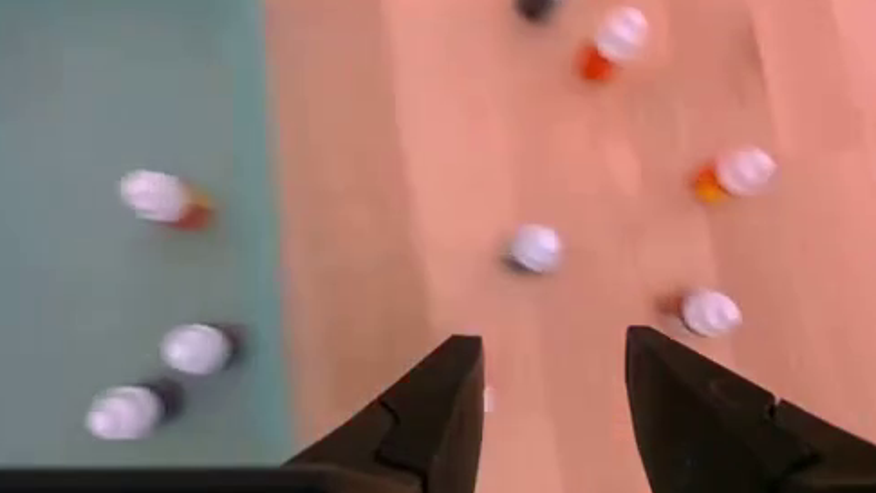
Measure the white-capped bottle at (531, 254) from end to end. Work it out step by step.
Actual size ≈ 2.0 cm
Endpoints: (531, 224), (531, 273)
Size in the image = 273 − 224 = 49 px
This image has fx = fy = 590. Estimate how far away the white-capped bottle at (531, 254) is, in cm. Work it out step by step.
Depth = focal length × actual size / size in the image = 590 × 2.0 / 49 = 24.1 cm
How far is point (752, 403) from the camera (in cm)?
7.3
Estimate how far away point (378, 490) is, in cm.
4.3
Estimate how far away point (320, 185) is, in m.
0.255
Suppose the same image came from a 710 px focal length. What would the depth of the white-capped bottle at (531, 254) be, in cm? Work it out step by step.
Depth = focal length × actual size / size in the image = 710 × 2.0 / 49 = 29.0 cm
